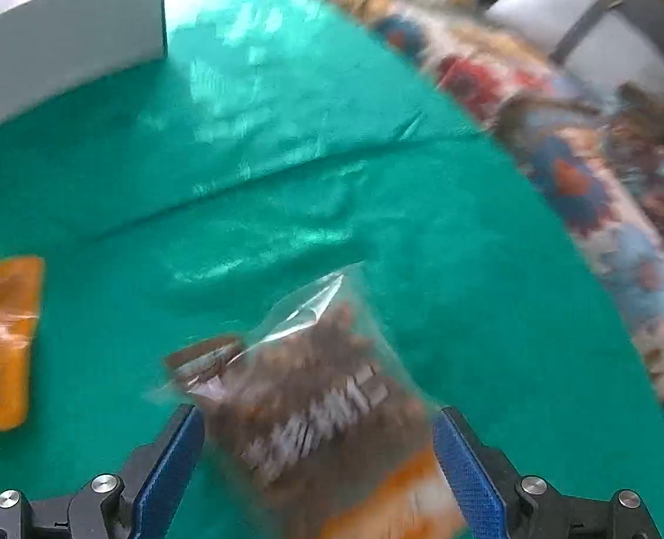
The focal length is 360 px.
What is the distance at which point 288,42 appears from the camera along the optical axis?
0.242 metres

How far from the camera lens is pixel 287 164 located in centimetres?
17.3

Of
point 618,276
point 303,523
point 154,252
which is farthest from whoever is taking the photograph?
point 618,276

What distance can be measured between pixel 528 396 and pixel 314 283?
0.107m

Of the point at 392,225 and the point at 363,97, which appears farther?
the point at 363,97

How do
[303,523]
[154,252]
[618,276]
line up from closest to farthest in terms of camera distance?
[303,523], [154,252], [618,276]

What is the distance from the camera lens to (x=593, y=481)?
124 mm

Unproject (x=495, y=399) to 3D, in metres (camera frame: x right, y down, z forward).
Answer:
(0.070, 0.053, 0.136)

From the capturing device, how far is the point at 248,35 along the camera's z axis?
24.0 cm

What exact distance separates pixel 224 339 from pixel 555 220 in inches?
8.28

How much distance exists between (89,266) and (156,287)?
3.4 centimetres

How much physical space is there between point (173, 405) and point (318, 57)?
9.52 inches

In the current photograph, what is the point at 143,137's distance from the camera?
6.59 inches

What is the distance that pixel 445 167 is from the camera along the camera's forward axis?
0.198m

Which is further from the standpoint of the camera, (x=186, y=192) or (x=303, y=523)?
(x=186, y=192)

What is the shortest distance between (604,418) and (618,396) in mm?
22

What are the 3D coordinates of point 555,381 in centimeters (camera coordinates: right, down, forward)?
(10.9, 5.1, 14.6)

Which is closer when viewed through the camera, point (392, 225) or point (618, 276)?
point (392, 225)

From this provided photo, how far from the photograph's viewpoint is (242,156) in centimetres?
17.1

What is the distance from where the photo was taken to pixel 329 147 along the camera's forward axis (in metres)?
0.185

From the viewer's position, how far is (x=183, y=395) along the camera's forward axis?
0.103m

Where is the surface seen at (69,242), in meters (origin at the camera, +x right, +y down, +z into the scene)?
(-0.115, -0.016, 0.131)

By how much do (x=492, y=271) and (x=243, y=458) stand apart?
14.0 centimetres
